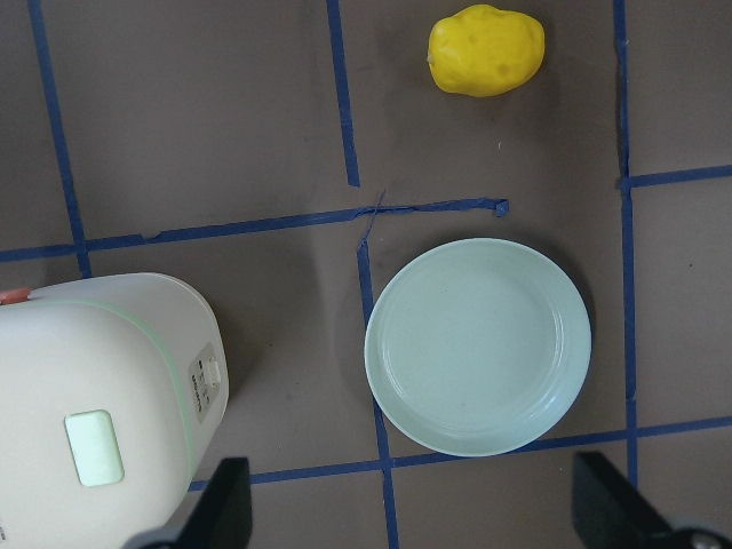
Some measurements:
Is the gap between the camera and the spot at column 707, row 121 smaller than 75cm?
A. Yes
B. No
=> A. Yes
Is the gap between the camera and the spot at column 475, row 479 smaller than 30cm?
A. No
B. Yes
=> A. No
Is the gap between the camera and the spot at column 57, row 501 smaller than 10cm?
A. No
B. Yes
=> A. No
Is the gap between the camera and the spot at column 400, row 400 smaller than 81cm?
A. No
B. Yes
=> B. Yes
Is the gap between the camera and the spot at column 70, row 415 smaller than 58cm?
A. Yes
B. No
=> A. Yes
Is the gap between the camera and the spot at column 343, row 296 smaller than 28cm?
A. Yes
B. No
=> B. No
